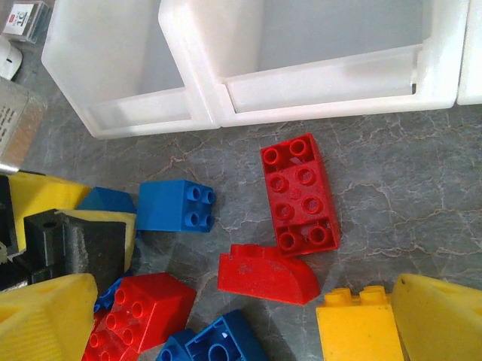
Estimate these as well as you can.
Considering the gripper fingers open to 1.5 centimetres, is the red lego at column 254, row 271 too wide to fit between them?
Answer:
yes
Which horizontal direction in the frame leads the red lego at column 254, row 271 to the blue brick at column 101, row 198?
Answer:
left
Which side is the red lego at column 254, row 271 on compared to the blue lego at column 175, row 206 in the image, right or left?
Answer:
right
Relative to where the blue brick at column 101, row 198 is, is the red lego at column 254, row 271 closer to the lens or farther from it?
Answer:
closer
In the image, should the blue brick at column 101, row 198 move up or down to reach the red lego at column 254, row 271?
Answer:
down
